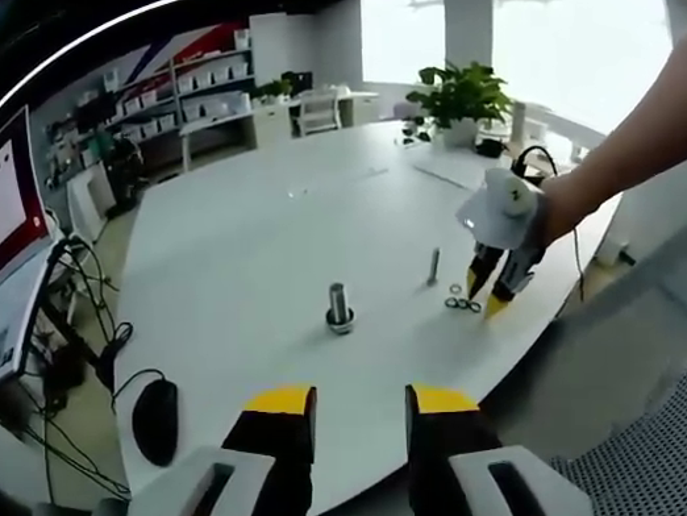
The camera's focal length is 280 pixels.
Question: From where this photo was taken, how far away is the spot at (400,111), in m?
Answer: Depth: 3.174m.

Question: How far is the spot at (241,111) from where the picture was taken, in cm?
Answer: Estimated at 282.1cm.

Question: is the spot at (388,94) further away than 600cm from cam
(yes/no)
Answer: No

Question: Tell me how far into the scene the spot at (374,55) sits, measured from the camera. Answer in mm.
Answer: Roughly 3691mm.

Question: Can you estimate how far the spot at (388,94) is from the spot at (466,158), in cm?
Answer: It comes to 371.1cm.

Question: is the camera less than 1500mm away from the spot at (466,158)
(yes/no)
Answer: Yes

